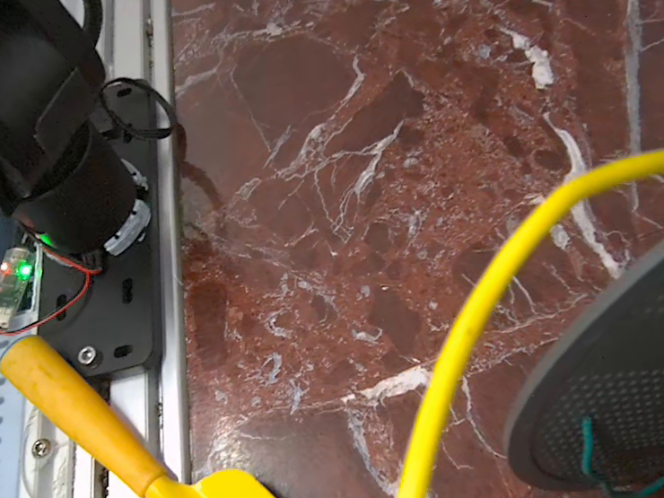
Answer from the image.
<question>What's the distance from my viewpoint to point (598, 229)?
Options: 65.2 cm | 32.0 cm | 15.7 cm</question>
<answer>32.0 cm</answer>
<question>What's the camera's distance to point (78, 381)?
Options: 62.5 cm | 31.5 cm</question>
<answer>31.5 cm</answer>
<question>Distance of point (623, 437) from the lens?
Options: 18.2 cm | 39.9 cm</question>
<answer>18.2 cm</answer>
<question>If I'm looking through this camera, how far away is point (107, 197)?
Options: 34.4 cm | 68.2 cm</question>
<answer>34.4 cm</answer>
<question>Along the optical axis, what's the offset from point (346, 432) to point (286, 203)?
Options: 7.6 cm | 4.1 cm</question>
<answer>7.6 cm</answer>
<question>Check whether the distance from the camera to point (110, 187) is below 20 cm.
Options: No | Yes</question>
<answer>No</answer>
